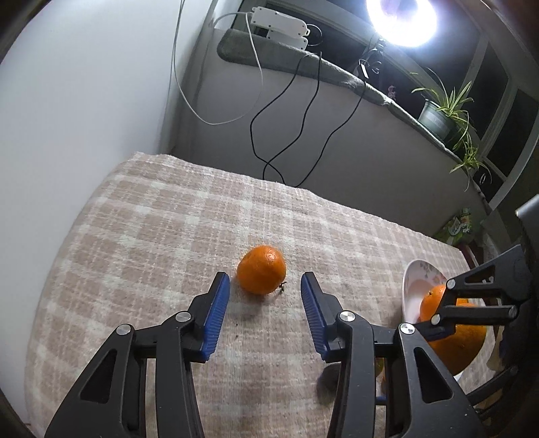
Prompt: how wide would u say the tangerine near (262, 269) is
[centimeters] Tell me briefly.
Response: For the tangerine near (262, 269), the width is 3.6 centimeters.

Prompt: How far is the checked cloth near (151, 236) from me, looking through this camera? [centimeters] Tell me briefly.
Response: From the lens, the checked cloth near (151, 236) is about 15.8 centimeters away.

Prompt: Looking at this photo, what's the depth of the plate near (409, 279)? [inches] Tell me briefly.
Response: Looking through the camera, the plate near (409, 279) is about 7.8 inches away.

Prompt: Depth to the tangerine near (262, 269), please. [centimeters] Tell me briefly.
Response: Relative to the camera, the tangerine near (262, 269) sits at a depth of 14.1 centimeters.

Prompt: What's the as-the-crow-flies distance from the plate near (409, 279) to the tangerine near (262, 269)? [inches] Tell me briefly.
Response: The tangerine near (262, 269) lies at a distance from the plate near (409, 279) of about 7.3 inches.

